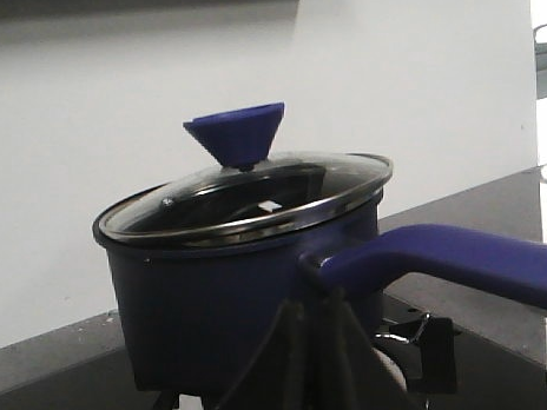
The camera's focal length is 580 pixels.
[request] How far into the scene is the point at 400,336, counting from the camera? Answer in a sentence.
[reply] The point at 400,336 has a depth from the camera of 45.3 centimeters.
[request] How far into the scene is the blue cone knob seen at 237,132, counting from the camera? Answer in a sentence.
[reply] The blue cone knob seen at 237,132 has a depth from the camera of 31.9 centimeters.
[request] How far into the scene is the point at 46,143, counting from the camera? Answer in a sentence.
[reply] The point at 46,143 has a depth from the camera of 53.0 centimeters.
[request] How far into the scene is the long blue handle seen at 502,271, counting from the camera? Answer in a sentence.
[reply] The long blue handle seen at 502,271 has a depth from the camera of 20.3 centimeters.
[request] How far into the scene is the pot seen at 221,286, counting from the camera? Answer in a sentence.
[reply] The pot seen at 221,286 has a depth from the camera of 27.5 centimeters.
[request] How far into the scene is the point at 109,200, counting from the camera? Answer in a sentence.
[reply] The point at 109,200 has a depth from the camera of 56.5 centimeters.
[request] How much distance separates the camera from the point at 342,378? Answer in a sentence.
[reply] The distance from the camera to the point at 342,378 is 8.3 centimeters.
[request] How distant is the pot seen at 221,286 from the point at 90,283? Answer in a sentence.
[reply] Measured in 3D, the distance from the point at 90,283 to the pot seen at 221,286 is 33.1 centimeters.
